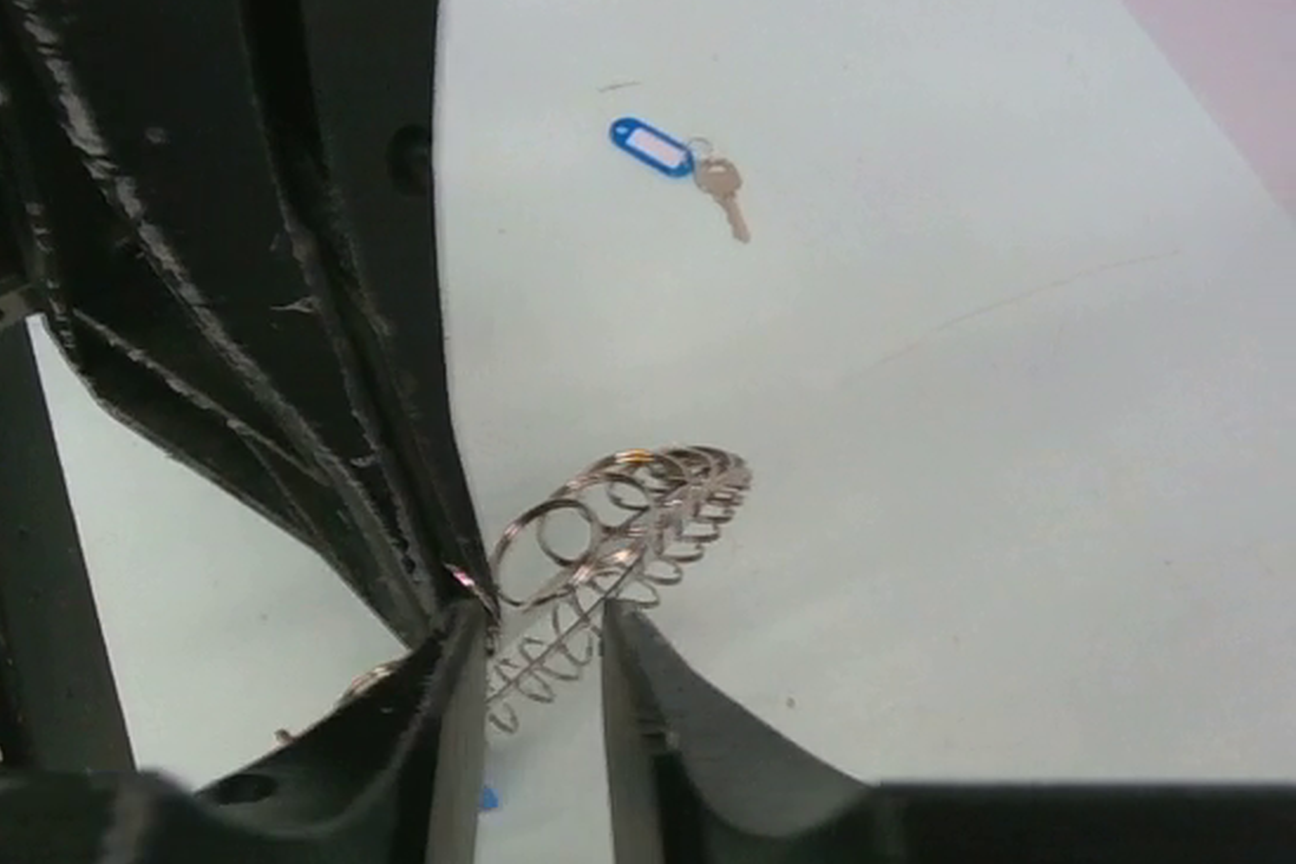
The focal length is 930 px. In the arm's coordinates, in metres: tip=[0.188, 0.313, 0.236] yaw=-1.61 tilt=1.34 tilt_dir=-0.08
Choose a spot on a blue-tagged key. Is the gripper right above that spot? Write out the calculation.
Blue-tagged key: at (648, 145)
Spot straight below the gripper: (449, 808)
Error right in the picture ≈ 0.087 m
Error up in the picture ≈ 0.334 m
Picture right, in the arm's axes = (cos(yaw), sin(yaw)) = (cos(-1.61), sin(-1.61)) = (-0.039, -0.999)
Picture up, in the arm's axes = (-sin(yaw), cos(yaw)) = (0.999, -0.039)
Move = error right × picture right + error up × picture up = 0.087 × (-0.039, -0.999) + 0.334 × (0.999, -0.039) = (0.330, -0.100) m
Goal = tip + move = (0.188, 0.313) + (0.330, -0.100) = (0.518, 0.213) m
Distance to move = √(0.330² + (-0.100)²) = 0.345 m
Lined up (within 0.02 m)? 0.345 ≥ 0.02, so no
